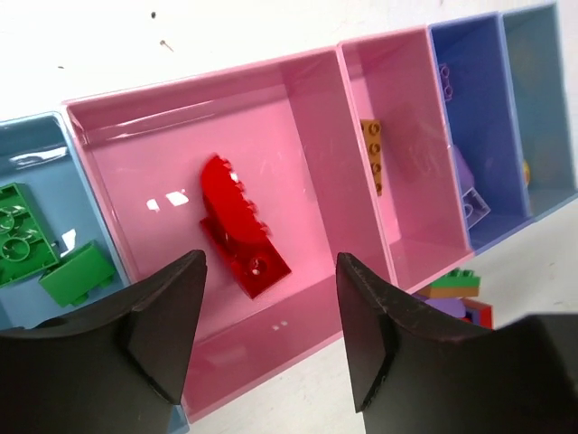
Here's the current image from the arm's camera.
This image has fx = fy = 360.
If you cut the photo in half but wanted to keep the part of the narrow pink bin at (x=411, y=109), which half would you throw away, left or right?
Answer: Left
If this photo were rotated a quarter turn anticlockwise, which part would the narrow pink bin at (x=411, y=109) end up in, bottom or top?
Answer: Top
In normalised coordinates running from -1 at the left edge to +1 at the right edge, is the light blue bin at (x=41, y=150)'s horizontal coordinate negative or positive?
Answer: Negative
